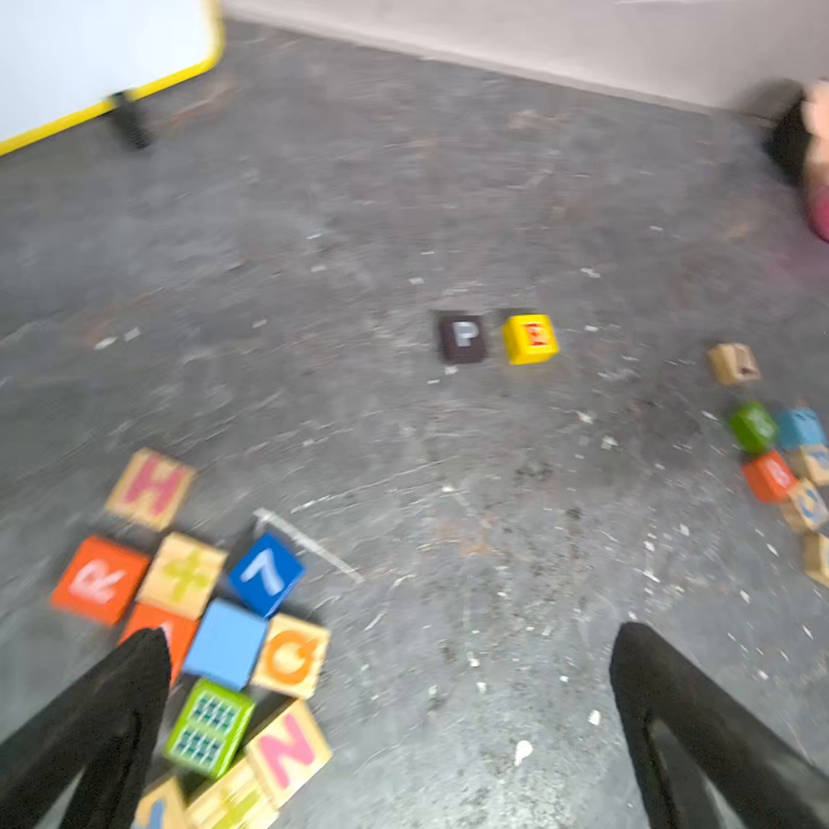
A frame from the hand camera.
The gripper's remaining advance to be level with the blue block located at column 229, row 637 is 89 mm.
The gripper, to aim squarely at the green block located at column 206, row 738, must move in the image down.
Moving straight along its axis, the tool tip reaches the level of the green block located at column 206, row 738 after 57 mm.
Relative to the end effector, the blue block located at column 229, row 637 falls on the left.
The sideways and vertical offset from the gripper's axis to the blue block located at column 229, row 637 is 79 mm left and 111 mm down.
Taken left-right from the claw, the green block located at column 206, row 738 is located 83 mm left.
